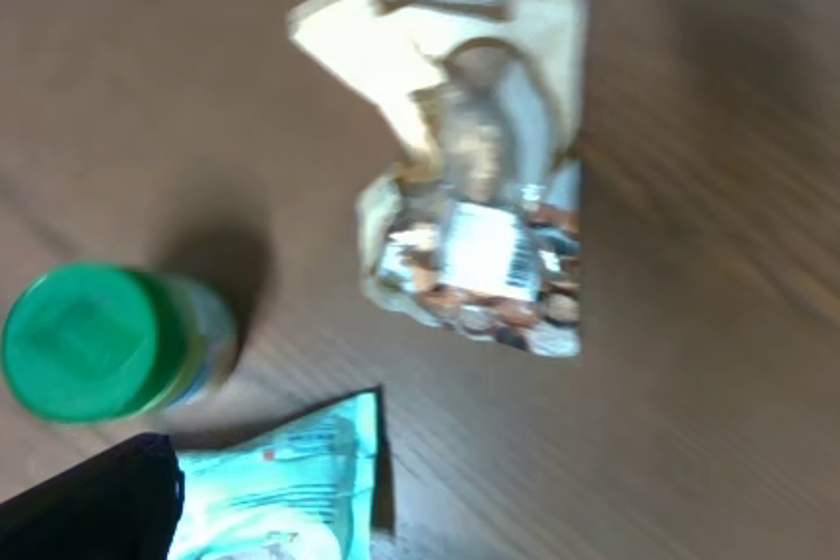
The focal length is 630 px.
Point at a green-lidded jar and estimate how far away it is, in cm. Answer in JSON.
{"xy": [117, 347], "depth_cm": 25.2}
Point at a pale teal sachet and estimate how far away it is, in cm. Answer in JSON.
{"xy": [277, 490], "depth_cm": 27.8}
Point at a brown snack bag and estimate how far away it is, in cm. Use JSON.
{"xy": [450, 34], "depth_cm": 30.2}
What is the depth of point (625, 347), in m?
0.33
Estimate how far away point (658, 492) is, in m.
0.32
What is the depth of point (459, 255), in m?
0.30
